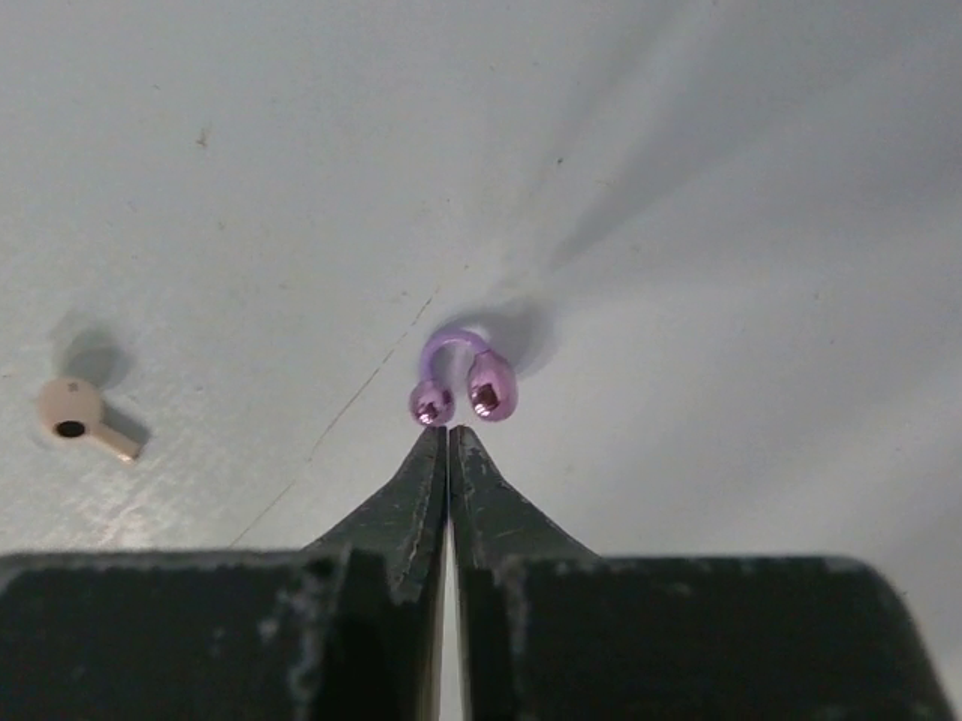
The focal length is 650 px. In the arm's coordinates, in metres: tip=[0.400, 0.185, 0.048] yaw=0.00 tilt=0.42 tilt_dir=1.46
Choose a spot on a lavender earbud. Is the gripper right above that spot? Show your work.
Lavender earbud: pixel (490, 376)
Spot straight below the gripper: (442, 374)
Gap right in the image ≈ 0.013 m
Gap up in the image ≈ 0.003 m
Image right, in the arm's axes = (cos(yaw), sin(yaw)) = (cos(0.00), sin(0.00)) = (1.000, 0.000)
Image up, in the arm's axes = (-sin(yaw), cos(yaw)) = (0.000, 1.000)
Move = gap right * image right + gap up * image up = 0.013 * (1.000, 0.000) + 0.003 * (0.000, 1.000) = (0.013, 0.003) m
Goal = tip + move = (0.400, 0.185) + (0.013, 0.003) = (0.413, 0.188) m
Distance to move = sqrt(0.013^2 + 0.003^2) = 0.013 m
Lined up (within 0.02 m)? 0.013 < 0.02, so yes
